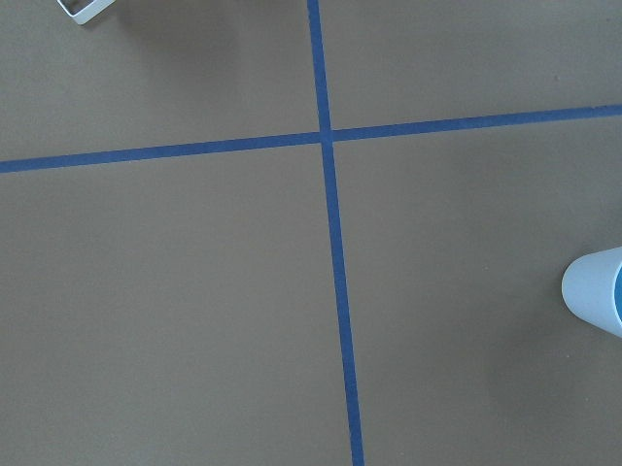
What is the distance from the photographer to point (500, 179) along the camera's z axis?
0.390 m

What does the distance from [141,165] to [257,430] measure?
247mm

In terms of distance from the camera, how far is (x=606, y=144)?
0.391 m

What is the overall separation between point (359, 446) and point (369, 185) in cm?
22.2

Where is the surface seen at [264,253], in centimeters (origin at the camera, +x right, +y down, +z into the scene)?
(-4.0, 1.6, 38.7)

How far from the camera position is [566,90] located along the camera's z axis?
0.393 meters

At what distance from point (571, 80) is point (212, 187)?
12.85 inches

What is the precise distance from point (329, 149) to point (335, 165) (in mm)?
15

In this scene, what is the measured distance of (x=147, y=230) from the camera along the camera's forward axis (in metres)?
0.388

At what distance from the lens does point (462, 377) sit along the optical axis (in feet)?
1.262

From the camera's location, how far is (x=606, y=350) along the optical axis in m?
0.386

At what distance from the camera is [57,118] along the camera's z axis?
0.391 metres

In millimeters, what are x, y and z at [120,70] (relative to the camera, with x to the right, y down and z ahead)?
(-166, -144, 392)

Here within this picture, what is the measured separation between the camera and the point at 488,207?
1.277 ft

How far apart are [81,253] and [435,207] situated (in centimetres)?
30.7

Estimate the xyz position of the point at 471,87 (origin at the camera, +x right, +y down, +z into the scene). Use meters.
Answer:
(0.139, -0.129, 0.392)

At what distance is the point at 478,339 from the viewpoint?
38.6 cm

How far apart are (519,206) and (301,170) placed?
7.48 inches
